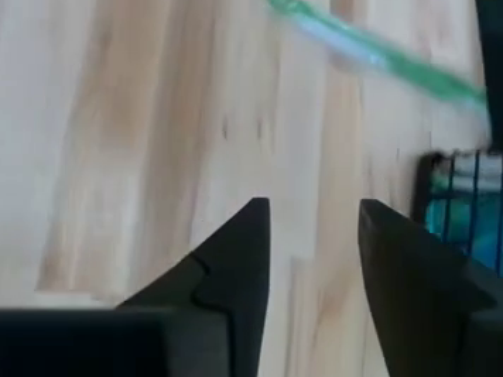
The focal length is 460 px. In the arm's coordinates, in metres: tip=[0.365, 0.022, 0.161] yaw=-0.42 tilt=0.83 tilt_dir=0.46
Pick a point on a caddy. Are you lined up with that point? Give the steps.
Caddy: pixel (483, 208)
Where the gripper would land if lowered vertically: (109, 235)
Offset right in the image ≈ 0.256 m
Offset up in the image ≈ 0.022 m
Image right, in the arm's axes = (cos(yaw), sin(yaw)) = (cos(-0.42), sin(-0.42)) = (0.913, -0.408)
Image up, in the arm's axes = (-sin(yaw), cos(yaw)) = (0.408, 0.913)
Move = offset right × image right + offset up × image up = 0.256 × (0.913, -0.408) + 0.022 × (0.408, 0.913) = (0.243, -0.084) m
New position = tip + move = (0.365, 0.022) + (0.243, -0.084) = (0.608, -0.062) m
Distance to move = √(0.243² + (-0.084)²) = 0.257 m
Lined up (within 0.02 m)? 0.257 ≥ 0.02, so no
